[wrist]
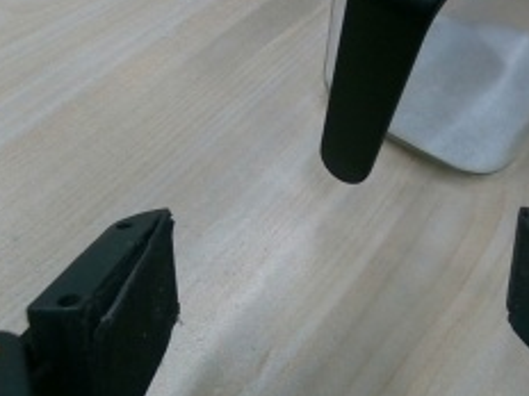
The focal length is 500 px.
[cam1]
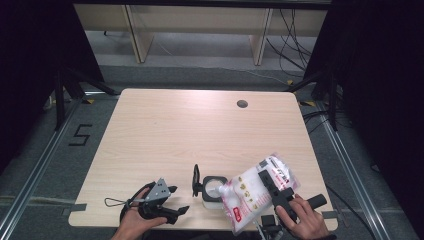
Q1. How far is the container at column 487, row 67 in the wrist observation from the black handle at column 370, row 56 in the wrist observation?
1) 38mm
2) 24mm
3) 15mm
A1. 1) 38mm

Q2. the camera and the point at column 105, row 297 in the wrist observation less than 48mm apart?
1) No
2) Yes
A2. 1) No

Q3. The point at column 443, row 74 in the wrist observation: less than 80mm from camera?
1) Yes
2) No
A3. 2) No

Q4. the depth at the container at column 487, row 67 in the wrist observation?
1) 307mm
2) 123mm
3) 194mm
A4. 2) 123mm

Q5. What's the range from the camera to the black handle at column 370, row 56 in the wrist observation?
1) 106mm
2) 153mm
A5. 1) 106mm

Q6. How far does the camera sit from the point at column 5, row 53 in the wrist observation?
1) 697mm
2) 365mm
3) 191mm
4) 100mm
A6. 3) 191mm

